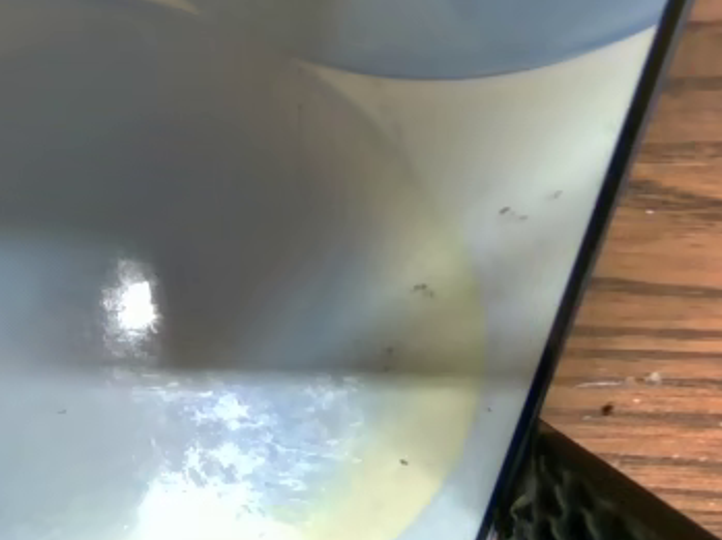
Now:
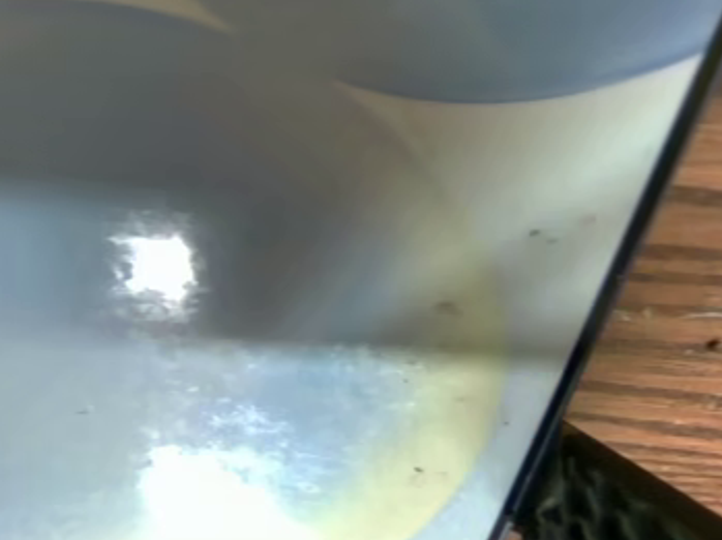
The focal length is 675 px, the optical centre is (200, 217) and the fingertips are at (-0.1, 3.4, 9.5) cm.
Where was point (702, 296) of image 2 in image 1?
[591, 368]
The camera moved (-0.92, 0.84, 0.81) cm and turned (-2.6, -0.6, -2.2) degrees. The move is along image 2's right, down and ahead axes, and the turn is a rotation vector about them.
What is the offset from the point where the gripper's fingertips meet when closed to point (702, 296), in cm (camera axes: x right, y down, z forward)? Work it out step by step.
Same point in image 1: (591, 368)
Lens distortion: small
Without the rotation = (591, 368) rotated by (2.6, 0.6, 2.2) degrees = (591, 352)
Parallax in x = 591 - 702 = -111 px
Pixels from centre = 591 - 200 = 391 px
Depth = (focal length * move right - pixels from centre * move ahead) / parallax = (675 * (-0.92) - 391 * 0.81) / (-111) = (-621 - 316.71) / (-111) = -937.71 / (-111) = 8.4 cm
Right of the camera = (x - centre x) * depth / focal length = (702 - 200) * 8.4 / 675 = 6.2 cm
Down from the camera = (y - centre y) * depth / focal length = (296 - 217) * 8.4 / 675 = 1.0 cm
Offset = (right, down, depth) - fingertips = (6.2, 1.0, 8.4) - (-0.1, 3.4, 9.5) = (6.3, -2.4, -1.1) cm
Would closing now pinch that exact spot? no
